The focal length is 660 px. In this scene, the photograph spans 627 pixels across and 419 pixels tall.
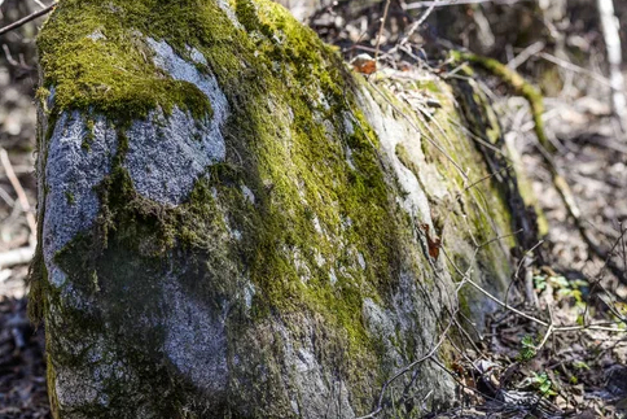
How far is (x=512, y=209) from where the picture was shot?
506 cm

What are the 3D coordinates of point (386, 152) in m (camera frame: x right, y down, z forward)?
(0.40, -0.32, 3.68)

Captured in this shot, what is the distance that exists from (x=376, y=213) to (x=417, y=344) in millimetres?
678

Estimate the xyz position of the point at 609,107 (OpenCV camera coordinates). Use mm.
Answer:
(3426, -1188, 7824)

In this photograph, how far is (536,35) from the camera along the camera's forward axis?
27.4 feet

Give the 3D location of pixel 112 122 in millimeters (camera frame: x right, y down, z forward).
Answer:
(-784, -338, 2542)

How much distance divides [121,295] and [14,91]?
7410 mm

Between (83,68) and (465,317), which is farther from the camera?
(465,317)

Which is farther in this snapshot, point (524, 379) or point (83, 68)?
point (524, 379)

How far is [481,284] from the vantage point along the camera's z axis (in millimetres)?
4133

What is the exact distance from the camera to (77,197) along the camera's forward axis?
2.47 m

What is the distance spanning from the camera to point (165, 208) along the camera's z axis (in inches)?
101

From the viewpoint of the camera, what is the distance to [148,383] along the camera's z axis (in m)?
2.54

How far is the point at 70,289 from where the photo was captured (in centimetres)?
246

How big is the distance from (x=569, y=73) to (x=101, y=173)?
7.41 metres

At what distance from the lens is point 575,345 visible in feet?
13.2

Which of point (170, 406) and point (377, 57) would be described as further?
point (377, 57)

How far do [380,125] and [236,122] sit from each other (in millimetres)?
1078

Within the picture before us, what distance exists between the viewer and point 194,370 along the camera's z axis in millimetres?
2577

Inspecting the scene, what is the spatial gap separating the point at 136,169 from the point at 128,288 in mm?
459

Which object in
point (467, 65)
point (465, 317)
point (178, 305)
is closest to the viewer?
point (178, 305)

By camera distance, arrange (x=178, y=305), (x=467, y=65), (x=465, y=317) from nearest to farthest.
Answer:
(x=178, y=305)
(x=465, y=317)
(x=467, y=65)

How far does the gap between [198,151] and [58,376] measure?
1037mm
